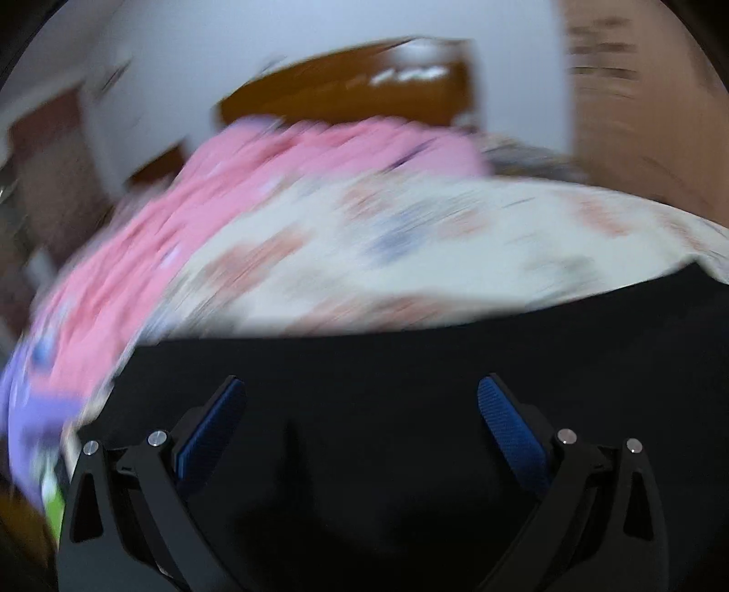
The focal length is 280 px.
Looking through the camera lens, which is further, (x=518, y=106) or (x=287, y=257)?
(x=518, y=106)

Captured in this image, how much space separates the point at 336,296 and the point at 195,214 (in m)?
0.65

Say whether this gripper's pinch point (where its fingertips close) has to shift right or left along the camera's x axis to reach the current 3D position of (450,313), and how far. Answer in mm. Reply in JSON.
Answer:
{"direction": "right", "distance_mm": 62}

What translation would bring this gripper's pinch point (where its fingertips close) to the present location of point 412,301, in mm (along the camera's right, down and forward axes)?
(37, -33, 80)

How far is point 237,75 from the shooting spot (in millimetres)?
1353

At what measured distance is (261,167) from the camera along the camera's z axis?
89.9 cm

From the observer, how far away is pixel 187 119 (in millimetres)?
1641

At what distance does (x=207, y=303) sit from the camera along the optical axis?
256mm

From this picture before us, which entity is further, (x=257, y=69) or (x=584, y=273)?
(x=257, y=69)

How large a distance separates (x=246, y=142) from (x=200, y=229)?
90.0 centimetres

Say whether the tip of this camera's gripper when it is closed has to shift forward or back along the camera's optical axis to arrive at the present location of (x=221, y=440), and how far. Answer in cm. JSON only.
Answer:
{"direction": "back", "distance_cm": 5.0}

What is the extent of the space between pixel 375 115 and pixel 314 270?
1382 mm

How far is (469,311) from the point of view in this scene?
189mm

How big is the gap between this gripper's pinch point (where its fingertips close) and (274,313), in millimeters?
127

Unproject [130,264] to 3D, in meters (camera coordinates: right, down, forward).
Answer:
(-0.552, -0.081, 0.489)

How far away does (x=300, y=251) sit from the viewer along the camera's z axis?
307mm

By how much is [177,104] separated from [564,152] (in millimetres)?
2914

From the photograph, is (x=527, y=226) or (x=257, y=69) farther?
(x=257, y=69)

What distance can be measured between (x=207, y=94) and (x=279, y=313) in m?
2.32

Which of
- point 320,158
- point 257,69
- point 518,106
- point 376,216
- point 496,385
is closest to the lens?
point 496,385

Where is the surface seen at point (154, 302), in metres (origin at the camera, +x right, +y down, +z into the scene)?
(-0.351, 0.006, 0.377)

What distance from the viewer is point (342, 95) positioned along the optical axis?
49.42 inches

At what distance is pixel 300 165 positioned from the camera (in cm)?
79.3

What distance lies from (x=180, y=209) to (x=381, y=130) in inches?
34.30

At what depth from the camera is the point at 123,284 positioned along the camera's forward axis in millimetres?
430

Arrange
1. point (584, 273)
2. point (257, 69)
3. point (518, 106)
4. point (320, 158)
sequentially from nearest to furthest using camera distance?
point (584, 273) < point (320, 158) < point (518, 106) < point (257, 69)

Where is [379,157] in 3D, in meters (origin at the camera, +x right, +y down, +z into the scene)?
(0.050, -0.448, 0.810)
